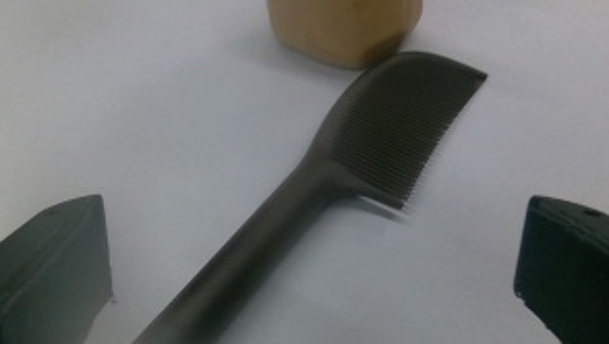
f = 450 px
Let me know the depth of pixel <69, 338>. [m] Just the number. 0.070
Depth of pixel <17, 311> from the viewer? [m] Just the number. 0.054
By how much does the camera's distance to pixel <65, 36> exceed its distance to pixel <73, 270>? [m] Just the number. 0.208
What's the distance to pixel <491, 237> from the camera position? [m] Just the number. 0.176
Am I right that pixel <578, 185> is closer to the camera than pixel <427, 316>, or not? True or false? false
